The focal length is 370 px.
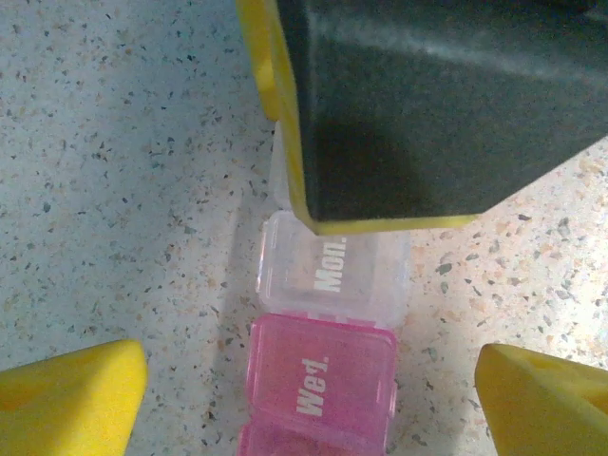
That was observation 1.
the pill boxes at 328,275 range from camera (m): 0.12
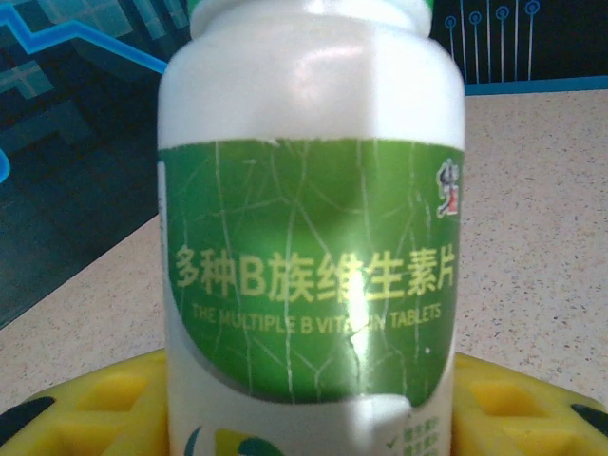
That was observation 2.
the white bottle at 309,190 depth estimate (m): 0.04
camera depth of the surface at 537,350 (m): 0.23
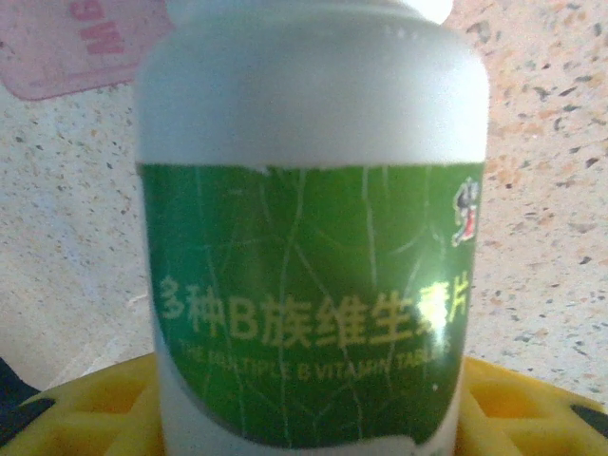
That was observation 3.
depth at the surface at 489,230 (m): 0.11
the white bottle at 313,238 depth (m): 0.05
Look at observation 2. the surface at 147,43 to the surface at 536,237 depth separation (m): 0.21
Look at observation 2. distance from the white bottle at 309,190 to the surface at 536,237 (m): 0.31
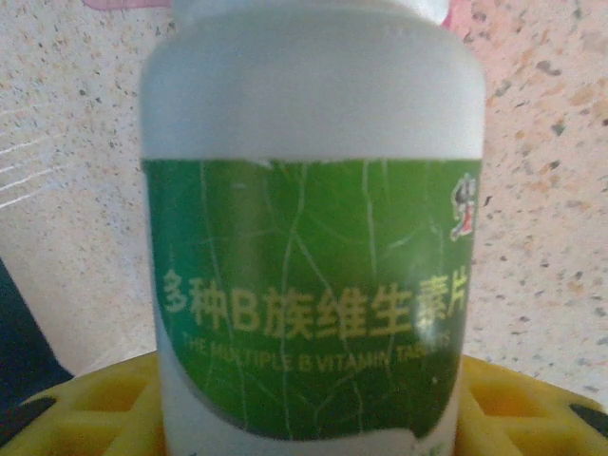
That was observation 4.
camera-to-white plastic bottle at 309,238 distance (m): 0.05
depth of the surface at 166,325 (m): 0.06
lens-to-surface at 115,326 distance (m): 0.32
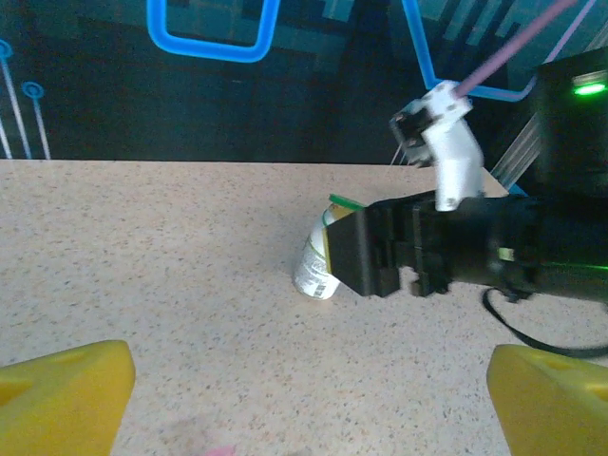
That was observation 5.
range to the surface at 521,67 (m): 0.58
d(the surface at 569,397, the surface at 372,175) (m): 0.55
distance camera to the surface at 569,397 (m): 0.07
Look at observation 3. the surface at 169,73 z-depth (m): 0.05
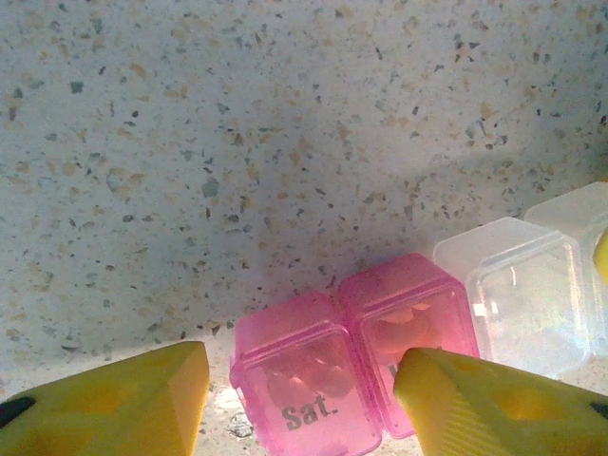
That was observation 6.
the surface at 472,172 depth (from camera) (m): 0.10
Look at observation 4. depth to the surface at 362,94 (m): 0.05
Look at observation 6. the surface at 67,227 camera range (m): 0.09
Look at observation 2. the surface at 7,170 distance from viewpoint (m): 0.42
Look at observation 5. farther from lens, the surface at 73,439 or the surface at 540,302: surface at 540,302
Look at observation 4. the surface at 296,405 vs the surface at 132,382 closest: surface at 296,405
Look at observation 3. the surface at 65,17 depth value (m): 0.12
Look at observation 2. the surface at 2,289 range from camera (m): 0.44
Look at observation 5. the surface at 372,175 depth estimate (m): 0.60
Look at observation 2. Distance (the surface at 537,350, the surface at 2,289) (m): 0.55
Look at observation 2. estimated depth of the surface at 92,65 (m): 0.47
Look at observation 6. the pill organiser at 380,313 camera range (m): 0.09
